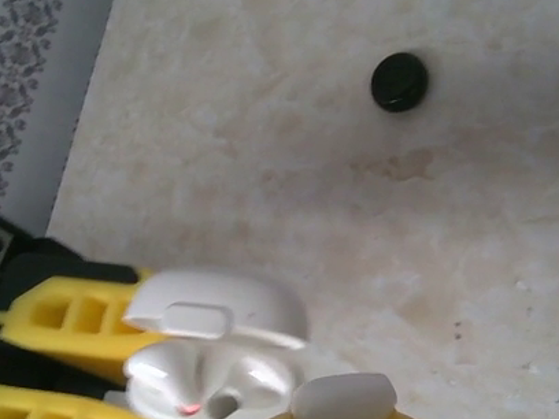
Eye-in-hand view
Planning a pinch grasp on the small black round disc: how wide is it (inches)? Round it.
Roughly 2 inches
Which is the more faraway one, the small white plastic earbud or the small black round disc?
The small black round disc
